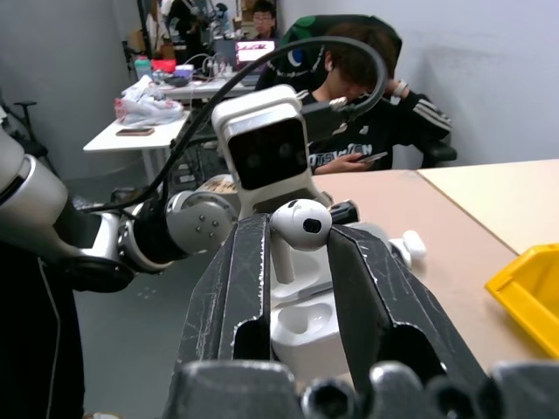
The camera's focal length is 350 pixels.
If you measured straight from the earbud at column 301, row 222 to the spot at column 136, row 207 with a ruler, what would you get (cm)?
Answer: approximately 25.4 centimetres
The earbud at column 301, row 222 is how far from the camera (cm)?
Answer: approximately 9.9 centimetres
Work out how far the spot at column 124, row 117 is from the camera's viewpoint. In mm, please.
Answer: approximately 1457 millimetres
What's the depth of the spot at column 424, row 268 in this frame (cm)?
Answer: approximately 42.6 centimetres
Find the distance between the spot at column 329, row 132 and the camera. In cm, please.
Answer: approximately 19.2 centimetres
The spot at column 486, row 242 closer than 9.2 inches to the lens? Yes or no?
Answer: no
